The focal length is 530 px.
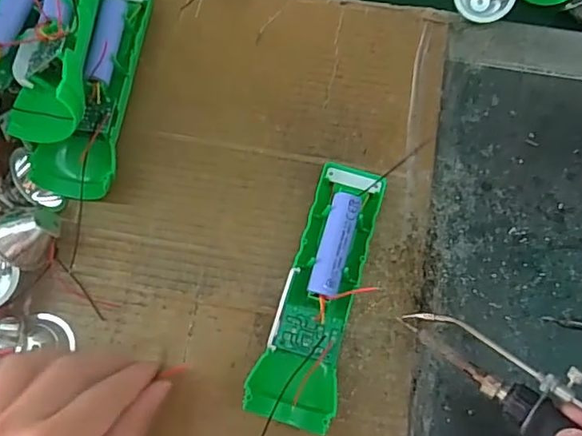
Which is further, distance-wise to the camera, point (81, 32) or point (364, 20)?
point (364, 20)

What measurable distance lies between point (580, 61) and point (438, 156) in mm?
125

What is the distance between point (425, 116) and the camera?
1.202 feet

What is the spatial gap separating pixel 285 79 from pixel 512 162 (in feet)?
0.554

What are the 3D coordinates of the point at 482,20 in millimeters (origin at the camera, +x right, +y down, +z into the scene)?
(138, -142, 378)

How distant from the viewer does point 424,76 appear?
1.222ft

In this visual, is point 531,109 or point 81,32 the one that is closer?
point 81,32

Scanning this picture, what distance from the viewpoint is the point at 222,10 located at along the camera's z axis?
39.7cm

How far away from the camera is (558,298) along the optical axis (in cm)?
33.9

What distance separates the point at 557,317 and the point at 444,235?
8.6 centimetres

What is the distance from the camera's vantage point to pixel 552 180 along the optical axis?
14.04 inches

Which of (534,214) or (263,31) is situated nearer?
(534,214)

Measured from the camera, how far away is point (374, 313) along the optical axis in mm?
333

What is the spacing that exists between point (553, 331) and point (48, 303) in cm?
31.9

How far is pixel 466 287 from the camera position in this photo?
1.124ft

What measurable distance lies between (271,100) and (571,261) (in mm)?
230

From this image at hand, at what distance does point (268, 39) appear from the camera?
15.34 inches

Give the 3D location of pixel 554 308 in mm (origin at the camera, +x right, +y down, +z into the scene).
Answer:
(169, 58, 337)

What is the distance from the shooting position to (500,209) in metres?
0.355

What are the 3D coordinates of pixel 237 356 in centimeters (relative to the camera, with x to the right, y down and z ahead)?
(-3.4, 8.6, 32.9)

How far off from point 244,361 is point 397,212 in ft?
0.455
